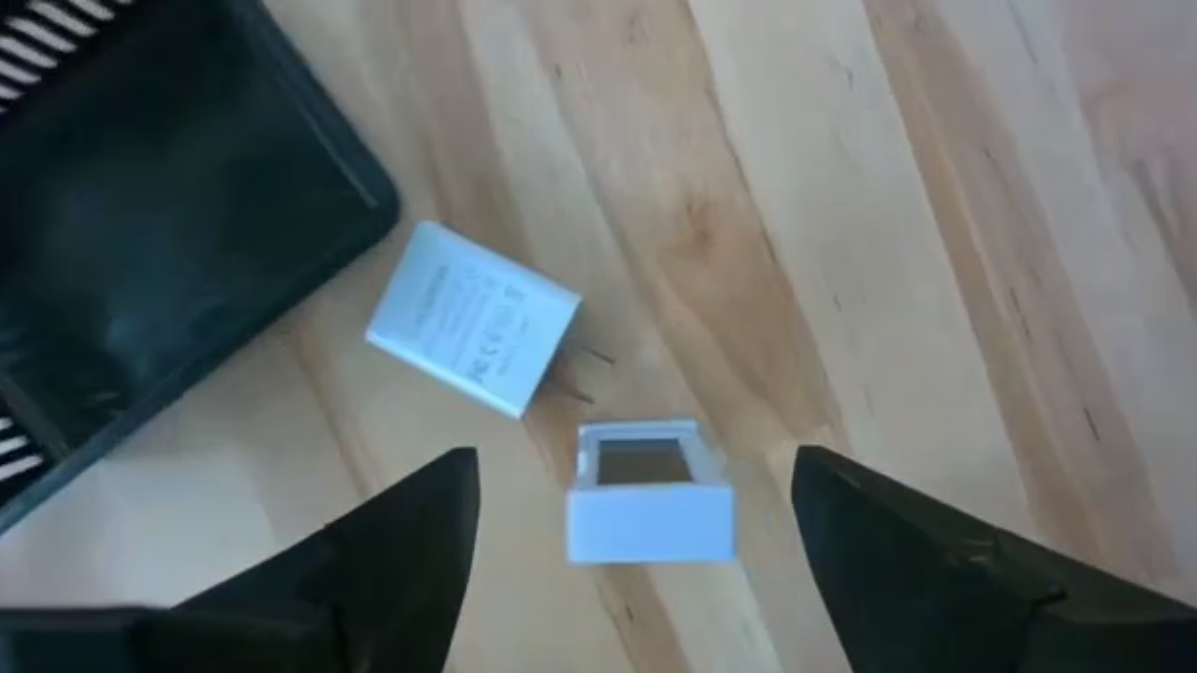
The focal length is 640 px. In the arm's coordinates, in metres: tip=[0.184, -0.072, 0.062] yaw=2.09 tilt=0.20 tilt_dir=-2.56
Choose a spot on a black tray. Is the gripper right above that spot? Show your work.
Black tray: pixel (172, 193)
Going straight down, the gripper lands at: (621, 386)
Error right in the picture ≈ -0.128 m
Error up in the picture ≈ 0.056 m
Picture right, in the arm's axes = (cos(yaw), sin(yaw)) = (cos(2.09), sin(2.09)) = (-0.496, 0.868)
Picture up, in the arm's axes = (-sin(yaw), cos(yaw)) = (-0.868, -0.496)
Move = error right · picture right + error up · picture up = -0.128 · (-0.496, 0.868) + 0.056 · (-0.868, -0.496) = (0.015, -0.139) m
Target = tip + move = (0.184, -0.072) + (0.015, -0.139) = (0.199, -0.211) m
Length of the move = √(0.015² + (-0.139)²) = 0.140 m
Lined up (within 0.02 m)? 0.140 ≥ 0.02, so no
